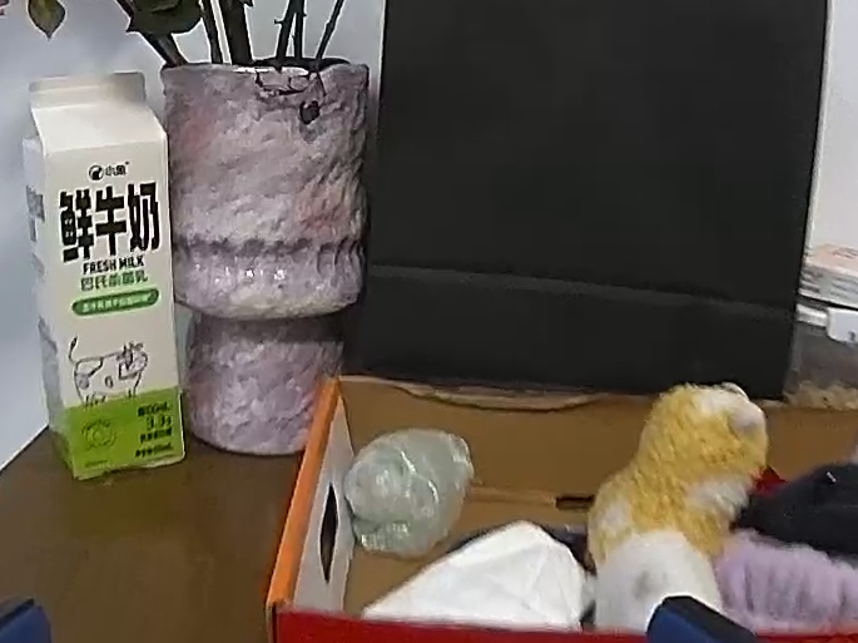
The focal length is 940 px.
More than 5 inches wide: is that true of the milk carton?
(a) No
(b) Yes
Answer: a
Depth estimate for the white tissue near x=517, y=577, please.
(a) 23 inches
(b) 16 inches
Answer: b
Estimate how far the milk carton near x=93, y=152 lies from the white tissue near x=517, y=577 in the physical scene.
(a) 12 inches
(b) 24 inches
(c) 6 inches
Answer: a
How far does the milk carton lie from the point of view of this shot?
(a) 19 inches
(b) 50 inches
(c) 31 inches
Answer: a
